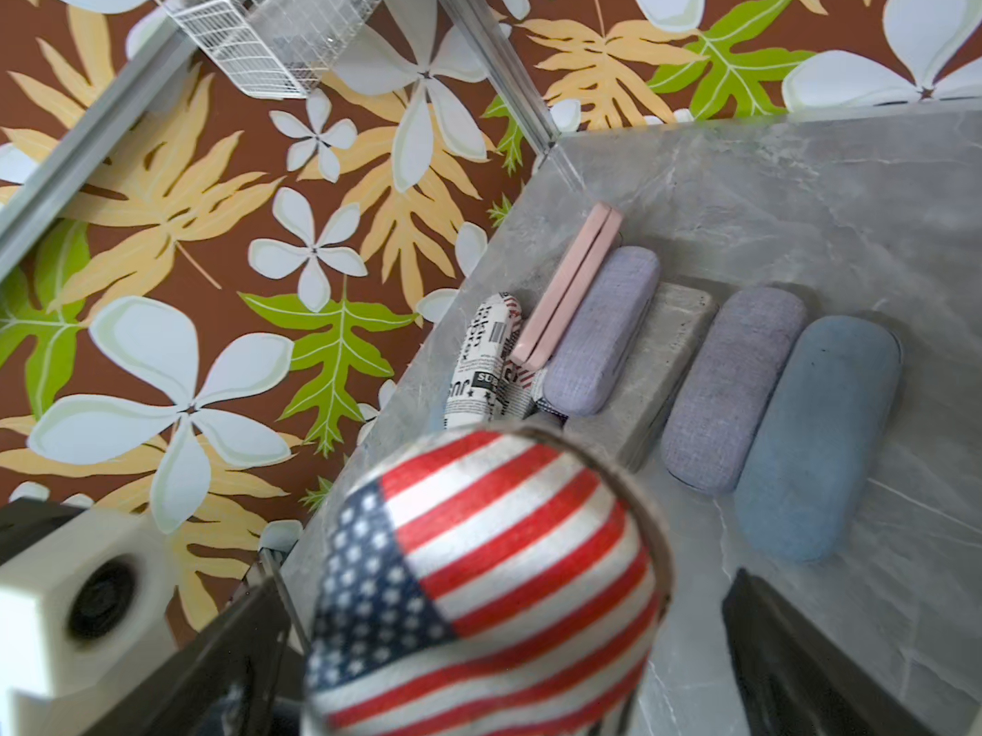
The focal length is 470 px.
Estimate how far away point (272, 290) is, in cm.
57.9
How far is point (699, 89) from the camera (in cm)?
54.6
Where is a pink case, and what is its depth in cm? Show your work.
Location: (596, 240)
Edge pixels: (522, 366), (614, 209)
Span in pixels = √((614 − 522)² + (366 − 209)²) = 182 px
Physical span ≈ 16.1 cm
Distance from the camera = focal length × physical span / span in pixels = 470 × 16.1 / 182 = 41.6 cm
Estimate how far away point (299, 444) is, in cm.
65.1
